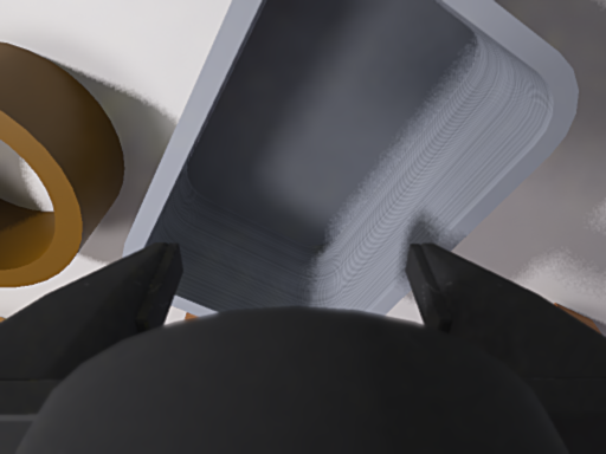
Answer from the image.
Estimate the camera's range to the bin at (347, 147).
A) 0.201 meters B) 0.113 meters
A
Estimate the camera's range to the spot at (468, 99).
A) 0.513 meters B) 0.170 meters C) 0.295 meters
B
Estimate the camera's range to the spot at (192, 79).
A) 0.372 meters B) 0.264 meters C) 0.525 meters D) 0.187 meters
D
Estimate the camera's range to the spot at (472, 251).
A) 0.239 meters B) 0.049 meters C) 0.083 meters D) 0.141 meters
A
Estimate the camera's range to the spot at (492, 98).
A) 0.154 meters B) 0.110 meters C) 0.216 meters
A
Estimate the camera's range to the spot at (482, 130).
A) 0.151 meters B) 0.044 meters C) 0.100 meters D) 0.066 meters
A
